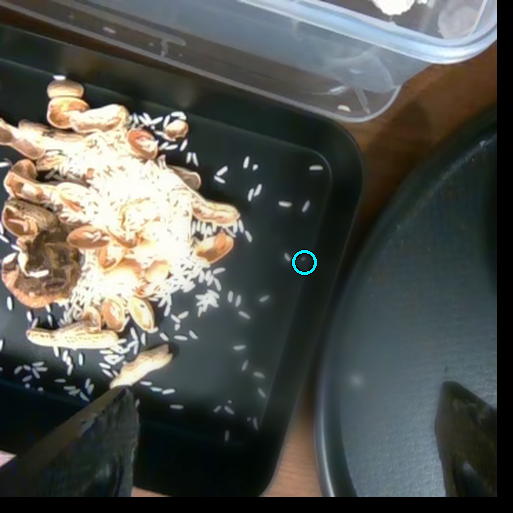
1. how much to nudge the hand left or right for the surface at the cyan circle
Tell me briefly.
Roughly 0.008 metres right for the surface at the cyan circle.
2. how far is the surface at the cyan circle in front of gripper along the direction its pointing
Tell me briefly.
Around 0.138 metres to go.
